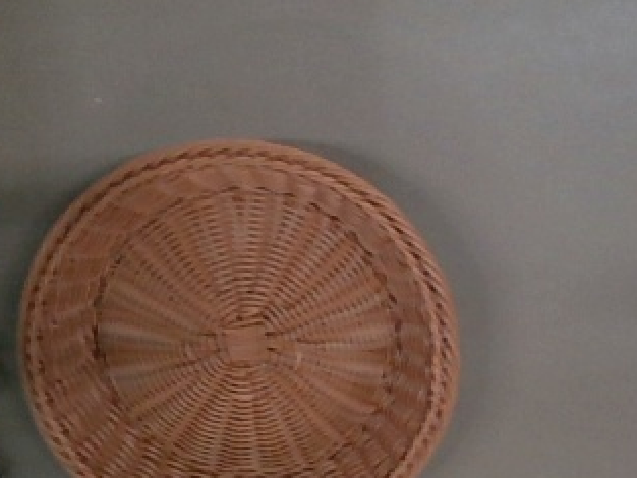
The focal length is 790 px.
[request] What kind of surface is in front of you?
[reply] It is a plain, flat grey surface.
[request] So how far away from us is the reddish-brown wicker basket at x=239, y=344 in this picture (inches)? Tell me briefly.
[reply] 22.3 in, roughly.
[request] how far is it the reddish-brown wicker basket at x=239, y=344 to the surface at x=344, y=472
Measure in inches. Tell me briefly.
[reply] roughly 4.7 in
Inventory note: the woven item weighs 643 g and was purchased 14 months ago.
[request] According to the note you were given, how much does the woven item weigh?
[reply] 643 g
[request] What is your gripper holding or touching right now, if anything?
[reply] Nothing that can be seen
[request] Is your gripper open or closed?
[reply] I can't tell, because no gripper fingers are clearly visible in the photo.
